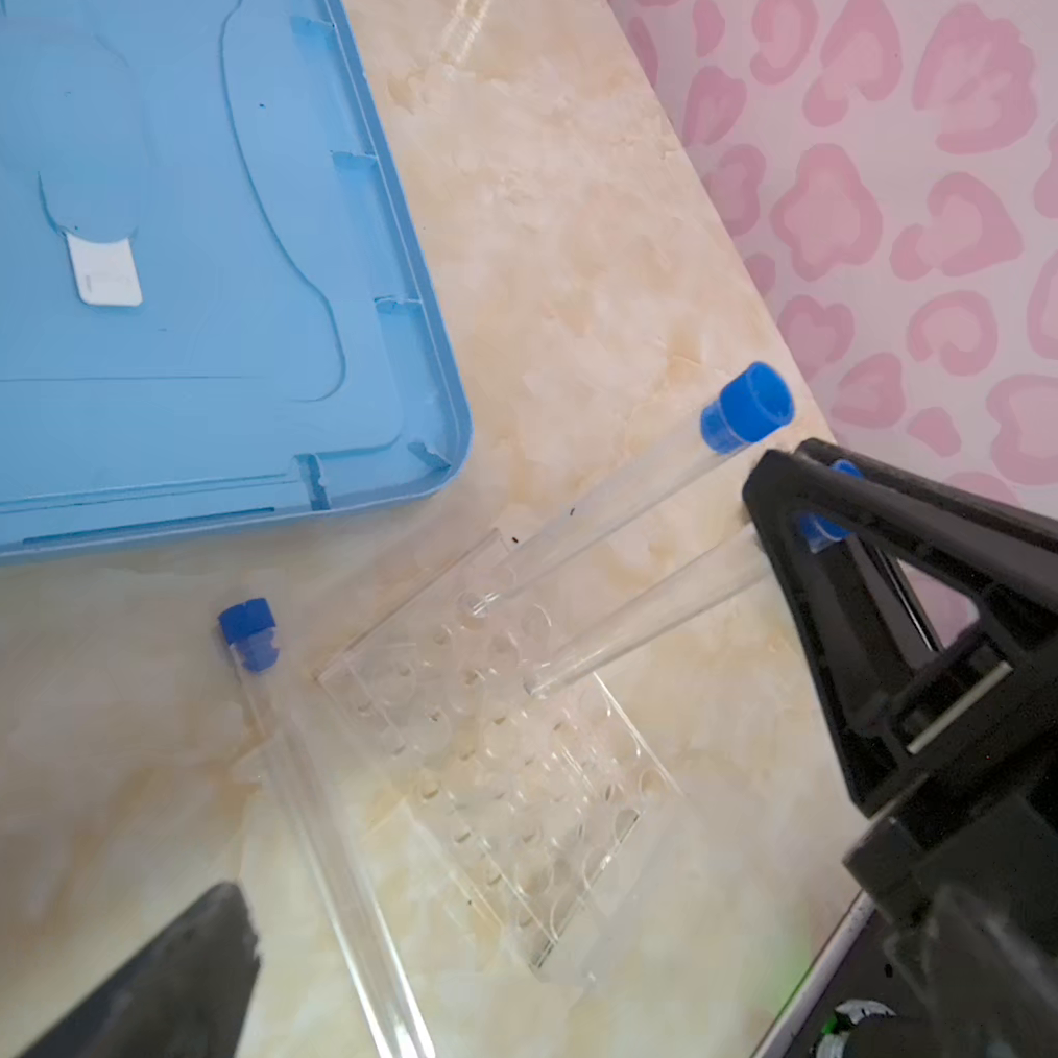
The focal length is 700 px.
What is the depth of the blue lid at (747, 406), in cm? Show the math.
Actual size ~ 2.3 cm
Edge pixels: (702, 435), (784, 384)
Size in pixels = sqrt((784 - 702)**2 + (435 - 384)**2) = 97 px
Depth = focal length * actual size / size in pixels = 700 * 2.3 / 97 = 16.6 cm
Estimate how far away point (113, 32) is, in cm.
28.2
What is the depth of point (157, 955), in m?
0.08
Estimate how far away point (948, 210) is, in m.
0.47
